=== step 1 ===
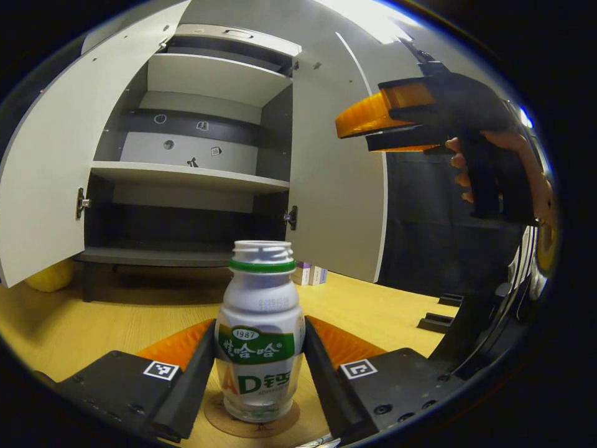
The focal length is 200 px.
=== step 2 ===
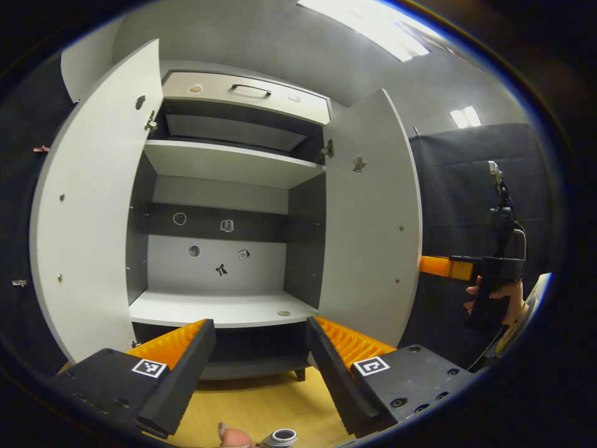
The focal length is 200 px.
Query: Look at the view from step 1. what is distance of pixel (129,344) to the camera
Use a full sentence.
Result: The range from the camera to pixel (129,344) is 16.4 centimeters.
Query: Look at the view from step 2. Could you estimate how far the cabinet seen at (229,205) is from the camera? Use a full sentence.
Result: The cabinet seen at (229,205) appears at a camera distance of 65.4 centimeters.
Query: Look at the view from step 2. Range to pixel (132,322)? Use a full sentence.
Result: The distance from the camera to pixel (132,322) is 27.5 centimeters.
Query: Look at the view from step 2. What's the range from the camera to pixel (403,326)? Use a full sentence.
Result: The distance between the lens and pixel (403,326) is 27.2 centimeters.
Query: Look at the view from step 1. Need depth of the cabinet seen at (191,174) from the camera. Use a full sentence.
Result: Seen from the camera, the cabinet seen at (191,174) lies at a depth of 35.1 centimeters.
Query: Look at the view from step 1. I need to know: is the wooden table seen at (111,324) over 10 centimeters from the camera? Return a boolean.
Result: True
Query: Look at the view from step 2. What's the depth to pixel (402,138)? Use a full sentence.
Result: From where the picture was taken, pixel (402,138) is about 30.5 centimeters away.
